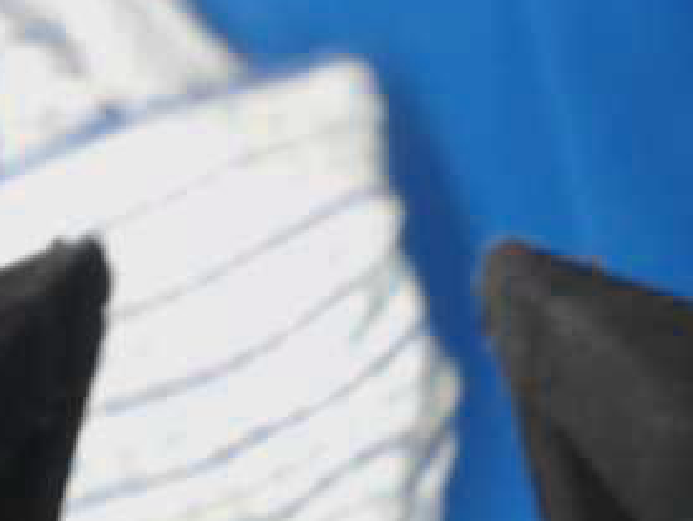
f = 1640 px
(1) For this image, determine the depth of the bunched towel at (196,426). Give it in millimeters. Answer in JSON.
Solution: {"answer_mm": 445}
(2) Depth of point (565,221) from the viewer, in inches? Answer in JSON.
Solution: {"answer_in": 20.1}
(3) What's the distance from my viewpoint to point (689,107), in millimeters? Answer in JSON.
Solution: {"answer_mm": 524}
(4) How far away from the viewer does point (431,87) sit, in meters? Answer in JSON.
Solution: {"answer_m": 0.515}
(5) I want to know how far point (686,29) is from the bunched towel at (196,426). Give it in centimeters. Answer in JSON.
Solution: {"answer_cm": 21.0}
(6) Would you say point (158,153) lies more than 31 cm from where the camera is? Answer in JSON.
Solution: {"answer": true}
